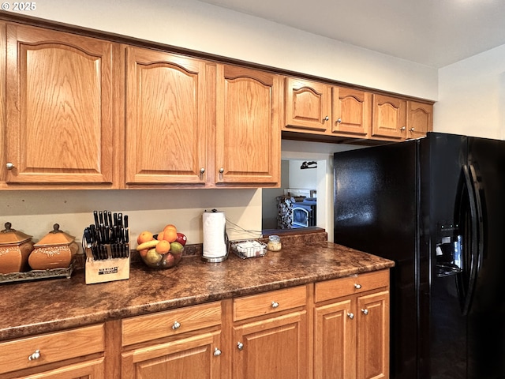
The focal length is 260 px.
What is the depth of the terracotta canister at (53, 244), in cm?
134.2
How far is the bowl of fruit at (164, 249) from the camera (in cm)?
147.9
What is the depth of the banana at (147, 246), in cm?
146.6
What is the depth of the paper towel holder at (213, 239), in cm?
167.4
